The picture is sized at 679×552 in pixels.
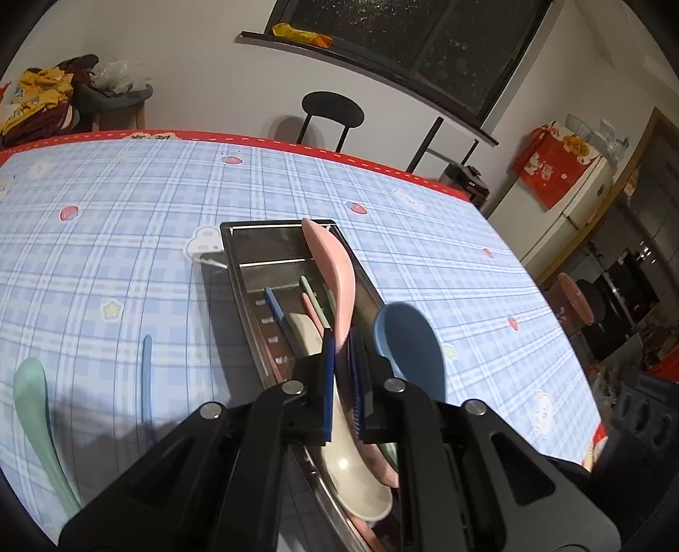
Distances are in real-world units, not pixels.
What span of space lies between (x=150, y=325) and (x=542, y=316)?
0.55 m

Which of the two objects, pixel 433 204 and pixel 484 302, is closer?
pixel 484 302

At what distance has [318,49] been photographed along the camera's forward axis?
2.492ft

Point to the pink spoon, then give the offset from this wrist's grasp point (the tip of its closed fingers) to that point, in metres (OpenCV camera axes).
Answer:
[335, 272], offset (-0.002, -0.035, -0.003)

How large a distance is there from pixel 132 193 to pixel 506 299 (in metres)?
0.51

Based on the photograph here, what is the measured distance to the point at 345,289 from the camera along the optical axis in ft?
0.41

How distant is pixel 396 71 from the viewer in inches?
39.82

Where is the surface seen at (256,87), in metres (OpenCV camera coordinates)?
(-0.340, -0.753, 0.832)

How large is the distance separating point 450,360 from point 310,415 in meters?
0.19

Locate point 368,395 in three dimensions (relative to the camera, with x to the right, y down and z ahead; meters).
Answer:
(0.009, 0.039, 0.077)

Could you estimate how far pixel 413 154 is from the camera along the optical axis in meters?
1.32

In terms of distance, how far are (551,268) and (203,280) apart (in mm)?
2161

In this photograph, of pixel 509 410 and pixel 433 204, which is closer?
pixel 509 410

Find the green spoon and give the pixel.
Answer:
(34, 408)

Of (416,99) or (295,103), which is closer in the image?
(295,103)

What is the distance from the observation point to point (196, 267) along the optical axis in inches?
7.30

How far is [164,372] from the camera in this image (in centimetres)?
12.6

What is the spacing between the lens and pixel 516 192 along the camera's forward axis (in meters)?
1.47

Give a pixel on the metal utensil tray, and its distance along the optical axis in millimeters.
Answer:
(238, 272), 150 millimeters

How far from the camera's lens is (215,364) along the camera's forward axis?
145 mm
